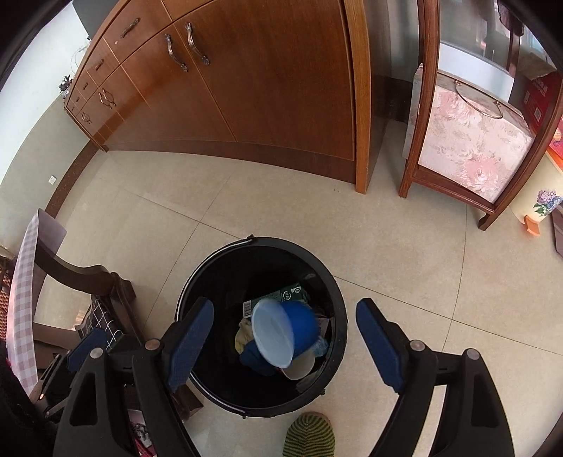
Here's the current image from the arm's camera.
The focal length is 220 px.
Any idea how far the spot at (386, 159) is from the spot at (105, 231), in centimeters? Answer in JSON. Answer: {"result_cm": 129.9}
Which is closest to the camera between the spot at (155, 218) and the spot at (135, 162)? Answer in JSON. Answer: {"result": "spot at (155, 218)"}
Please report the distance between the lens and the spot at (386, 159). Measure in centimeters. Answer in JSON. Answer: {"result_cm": 60.3}
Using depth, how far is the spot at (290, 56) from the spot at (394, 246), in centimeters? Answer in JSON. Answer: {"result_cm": 48.7}
